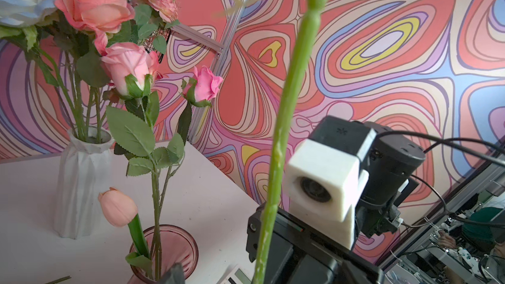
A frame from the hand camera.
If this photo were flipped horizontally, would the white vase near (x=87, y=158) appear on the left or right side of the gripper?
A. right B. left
A.

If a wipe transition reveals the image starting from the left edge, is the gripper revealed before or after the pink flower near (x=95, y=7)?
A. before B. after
B.

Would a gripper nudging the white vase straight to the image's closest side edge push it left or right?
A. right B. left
B.

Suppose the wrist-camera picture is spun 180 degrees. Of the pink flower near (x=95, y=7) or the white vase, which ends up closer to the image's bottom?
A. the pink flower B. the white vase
A.

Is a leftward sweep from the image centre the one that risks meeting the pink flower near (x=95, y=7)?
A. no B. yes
B.

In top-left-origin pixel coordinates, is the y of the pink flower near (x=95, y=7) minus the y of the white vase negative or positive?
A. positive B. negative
B.

